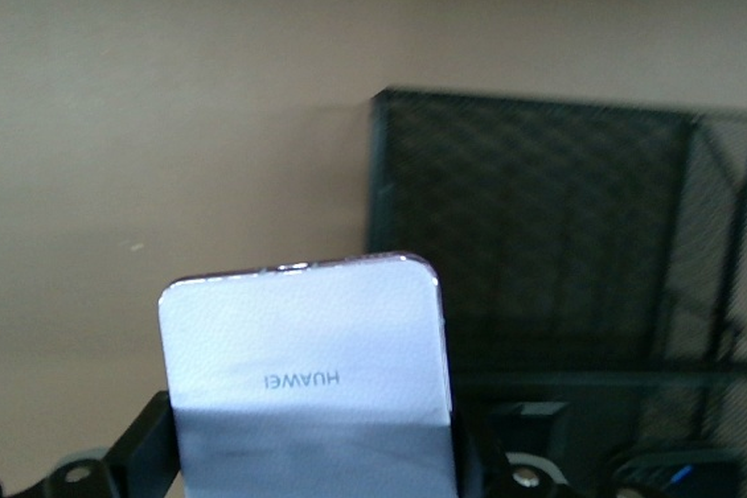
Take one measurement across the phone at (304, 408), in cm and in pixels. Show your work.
Physical size ≈ 7.4 cm
Edges: (175, 423), (451, 393)
Apparent size = sqrt((451 - 175)^2 + (423 - 393)^2) = 278 px
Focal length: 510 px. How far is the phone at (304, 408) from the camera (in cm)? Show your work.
Depth = focal length * physical size / apparent size = 510 * 7.4 / 278 = 13.6 cm
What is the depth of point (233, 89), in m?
0.353
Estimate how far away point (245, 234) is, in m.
0.373
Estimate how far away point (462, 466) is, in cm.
13.2
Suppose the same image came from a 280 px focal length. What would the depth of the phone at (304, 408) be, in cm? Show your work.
Depth = focal length * physical size / apparent size = 280 * 7.4 / 278 = 7.5 cm
